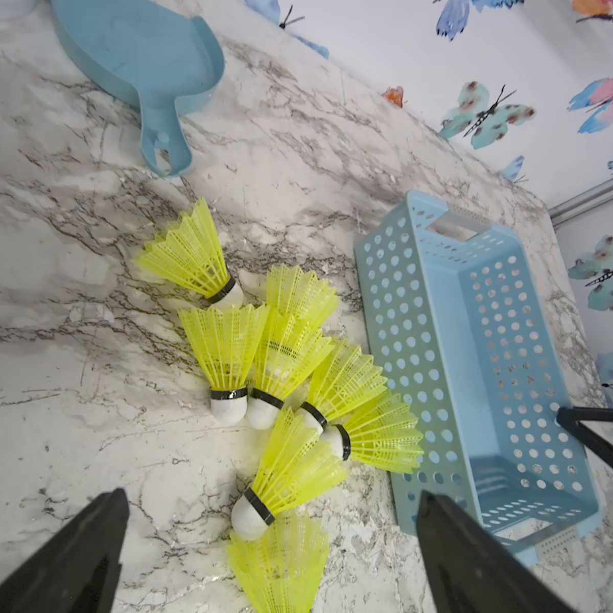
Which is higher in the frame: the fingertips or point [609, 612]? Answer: The fingertips
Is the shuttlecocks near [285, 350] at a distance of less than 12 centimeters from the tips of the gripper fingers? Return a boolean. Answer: False
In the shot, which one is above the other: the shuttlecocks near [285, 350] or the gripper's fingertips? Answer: The shuttlecocks near [285, 350]
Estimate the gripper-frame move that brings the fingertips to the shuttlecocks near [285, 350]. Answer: Right: 1.1 centimeters; down: 5.2 centimeters; forward: 15.5 centimeters
